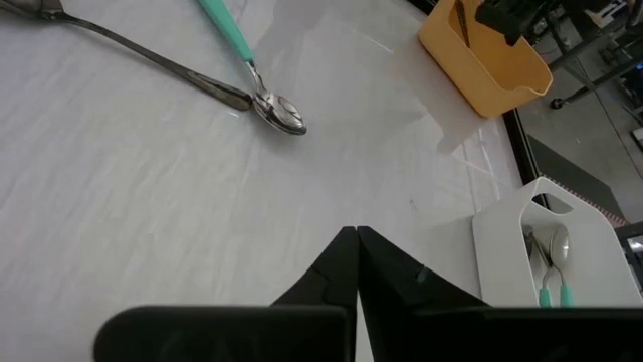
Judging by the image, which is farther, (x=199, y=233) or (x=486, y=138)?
(x=486, y=138)

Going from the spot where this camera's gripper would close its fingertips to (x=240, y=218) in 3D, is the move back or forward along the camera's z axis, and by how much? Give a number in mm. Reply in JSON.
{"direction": "forward", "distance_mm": 114}

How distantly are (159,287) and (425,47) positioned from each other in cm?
47.7

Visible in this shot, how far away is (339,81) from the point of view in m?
0.350

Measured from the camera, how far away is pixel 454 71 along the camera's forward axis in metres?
0.479

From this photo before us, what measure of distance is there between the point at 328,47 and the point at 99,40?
22.1 cm

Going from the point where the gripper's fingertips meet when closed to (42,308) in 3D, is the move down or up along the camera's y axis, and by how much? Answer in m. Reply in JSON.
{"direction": "down", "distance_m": 0.040}

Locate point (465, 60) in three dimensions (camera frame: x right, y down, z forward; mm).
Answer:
(204, -175, 461)

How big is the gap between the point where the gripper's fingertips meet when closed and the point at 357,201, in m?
0.179

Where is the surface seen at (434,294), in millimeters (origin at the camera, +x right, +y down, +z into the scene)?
(21, 21, 62)

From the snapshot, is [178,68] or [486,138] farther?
[486,138]

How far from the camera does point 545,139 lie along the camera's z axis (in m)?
2.812

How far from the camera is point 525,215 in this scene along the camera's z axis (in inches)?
14.32

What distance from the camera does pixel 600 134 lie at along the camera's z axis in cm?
368.6

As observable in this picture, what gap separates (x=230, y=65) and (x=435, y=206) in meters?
0.243

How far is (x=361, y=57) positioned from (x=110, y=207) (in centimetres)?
31.6

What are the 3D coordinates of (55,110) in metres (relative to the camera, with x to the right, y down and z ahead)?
(-0.160, -0.044, 0.193)

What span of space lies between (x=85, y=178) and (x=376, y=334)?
187mm

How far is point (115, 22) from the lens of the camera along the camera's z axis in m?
0.241

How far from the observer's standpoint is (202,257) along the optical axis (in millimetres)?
199

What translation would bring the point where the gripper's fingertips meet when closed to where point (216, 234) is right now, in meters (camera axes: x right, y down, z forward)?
(-0.079, 0.015, 0.101)

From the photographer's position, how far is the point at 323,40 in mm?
369

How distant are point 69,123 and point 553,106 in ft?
13.285

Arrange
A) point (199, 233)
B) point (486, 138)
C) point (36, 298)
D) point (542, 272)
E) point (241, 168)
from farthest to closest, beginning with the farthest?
point (486, 138) → point (542, 272) → point (241, 168) → point (199, 233) → point (36, 298)

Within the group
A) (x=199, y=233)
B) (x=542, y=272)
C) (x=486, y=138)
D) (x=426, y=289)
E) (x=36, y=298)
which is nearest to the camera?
(x=426, y=289)

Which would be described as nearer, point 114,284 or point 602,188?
point 114,284

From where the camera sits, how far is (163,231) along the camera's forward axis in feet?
0.637
